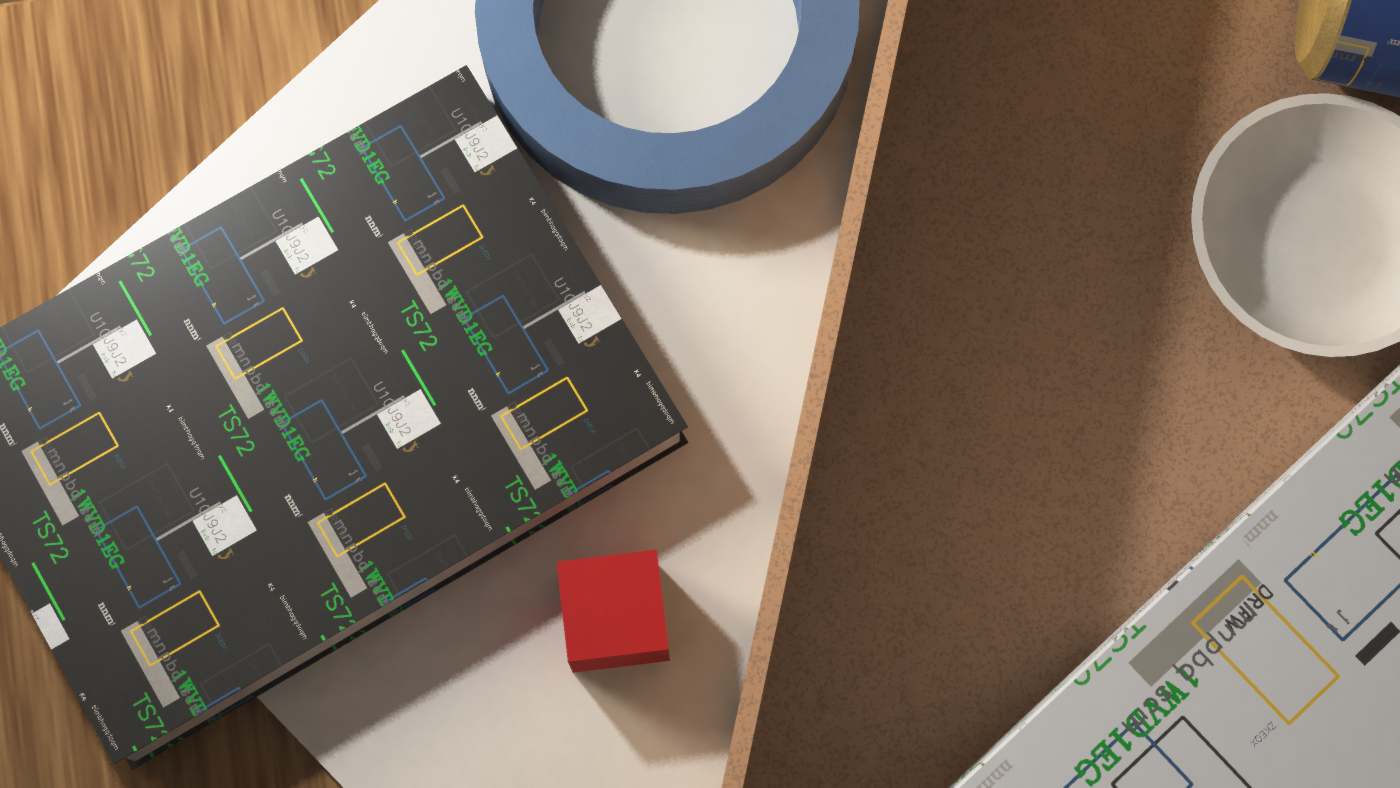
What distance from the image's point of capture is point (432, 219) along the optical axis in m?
0.71

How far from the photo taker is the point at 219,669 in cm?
68.7

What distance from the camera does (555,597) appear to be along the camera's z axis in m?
0.71

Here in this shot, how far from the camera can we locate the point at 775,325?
2.399 ft

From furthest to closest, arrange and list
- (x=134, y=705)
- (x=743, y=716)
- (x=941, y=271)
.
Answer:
(x=941, y=271) > (x=134, y=705) > (x=743, y=716)

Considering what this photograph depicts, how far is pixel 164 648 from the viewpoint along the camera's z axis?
68.9 centimetres

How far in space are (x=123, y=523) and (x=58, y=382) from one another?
44mm

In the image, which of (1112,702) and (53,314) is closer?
(1112,702)

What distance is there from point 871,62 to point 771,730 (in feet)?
0.64

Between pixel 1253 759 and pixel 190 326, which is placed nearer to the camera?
pixel 1253 759

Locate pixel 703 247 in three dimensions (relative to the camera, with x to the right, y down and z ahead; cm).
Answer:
(0.1, -4.2, 73.6)

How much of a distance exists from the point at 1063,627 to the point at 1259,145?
5.82 inches

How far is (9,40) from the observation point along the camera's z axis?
753 mm

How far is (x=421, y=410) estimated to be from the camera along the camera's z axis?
703mm

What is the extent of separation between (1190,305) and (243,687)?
284 millimetres

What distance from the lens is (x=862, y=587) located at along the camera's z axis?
712 mm

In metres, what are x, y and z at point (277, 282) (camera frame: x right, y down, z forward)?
(-0.117, -0.031, 0.710)
